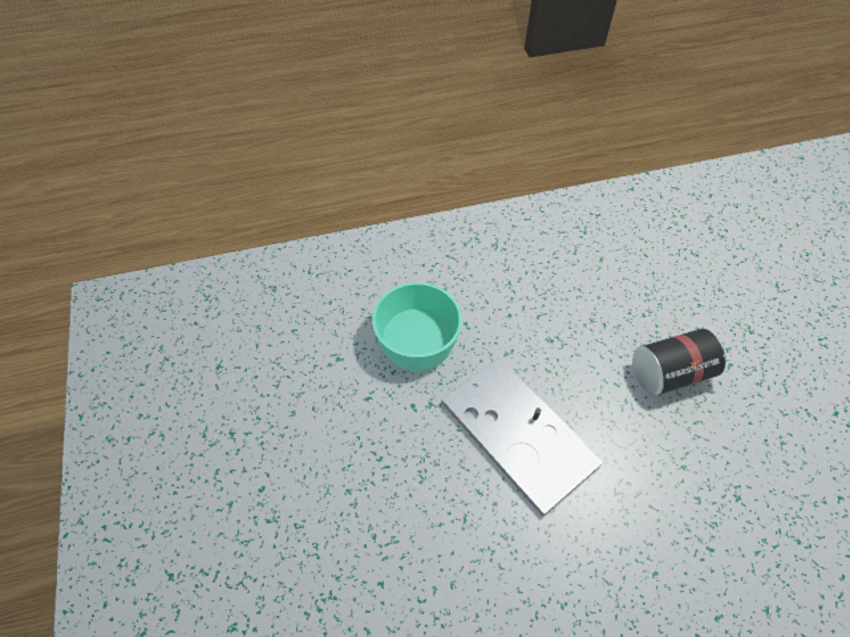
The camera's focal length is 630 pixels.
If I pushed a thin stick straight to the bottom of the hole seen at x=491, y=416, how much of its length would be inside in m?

0.011 metres.

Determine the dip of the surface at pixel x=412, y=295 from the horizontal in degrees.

81 deg.

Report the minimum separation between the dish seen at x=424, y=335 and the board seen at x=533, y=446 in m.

0.048 metres.

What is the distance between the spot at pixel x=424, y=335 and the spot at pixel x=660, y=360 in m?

0.347 metres.

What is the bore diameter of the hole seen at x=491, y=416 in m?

0.020 metres.

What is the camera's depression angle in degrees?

57 deg.

